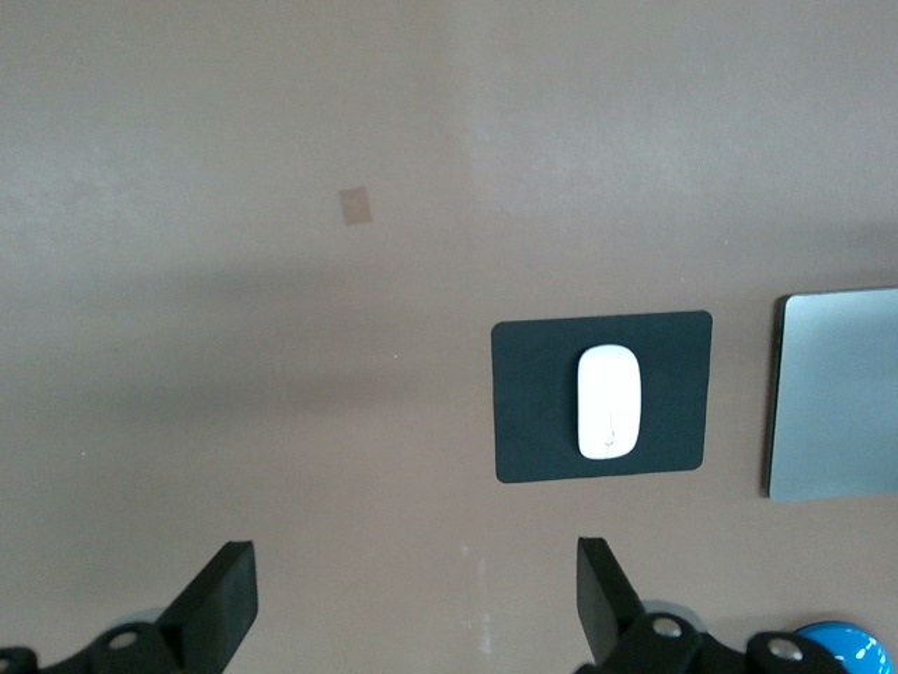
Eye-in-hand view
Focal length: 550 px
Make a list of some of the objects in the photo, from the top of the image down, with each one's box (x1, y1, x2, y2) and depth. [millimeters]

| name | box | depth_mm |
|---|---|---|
| silver laptop | [769, 288, 898, 501] | 531 |
| black mouse pad | [491, 312, 711, 483] | 506 |
| white computer mouse | [578, 344, 641, 459] | 499 |

